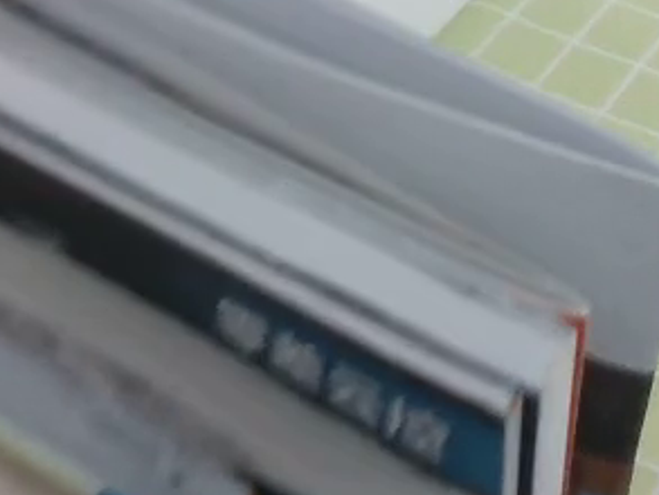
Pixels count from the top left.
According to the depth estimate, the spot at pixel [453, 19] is 31 inches from the camera.
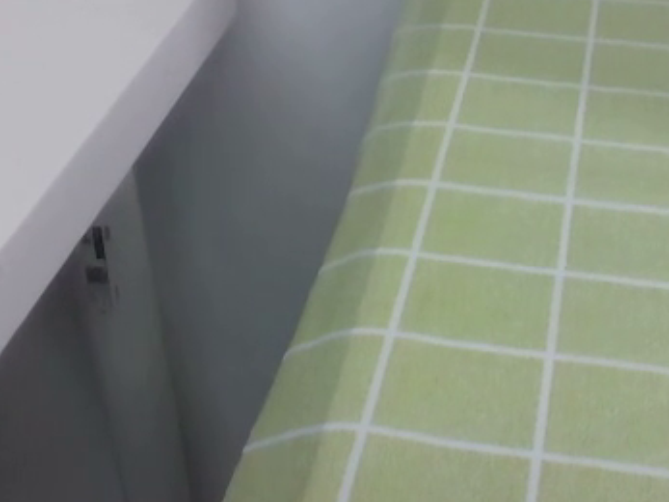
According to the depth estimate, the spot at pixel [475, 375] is 13 inches from the camera.
